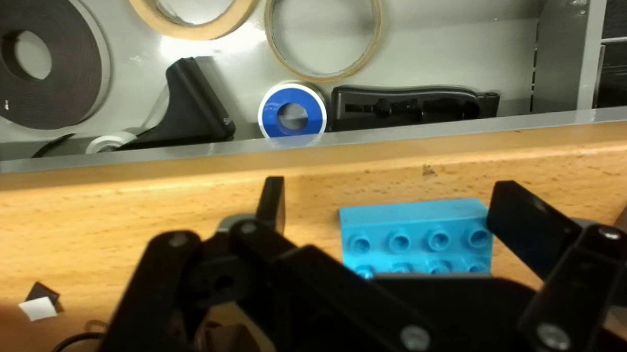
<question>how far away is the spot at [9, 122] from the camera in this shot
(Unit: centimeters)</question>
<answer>Approximately 35.5cm</answer>
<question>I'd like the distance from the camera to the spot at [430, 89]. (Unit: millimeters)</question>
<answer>Approximately 318mm</answer>
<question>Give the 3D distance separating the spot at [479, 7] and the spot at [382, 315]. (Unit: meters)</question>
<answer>Approximately 0.313m</answer>
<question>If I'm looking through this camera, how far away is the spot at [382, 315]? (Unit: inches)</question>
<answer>Approximately 2.8in</answer>
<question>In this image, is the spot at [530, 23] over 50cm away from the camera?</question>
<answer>No</answer>
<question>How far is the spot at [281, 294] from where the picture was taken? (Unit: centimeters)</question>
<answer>Approximately 9.5cm</answer>
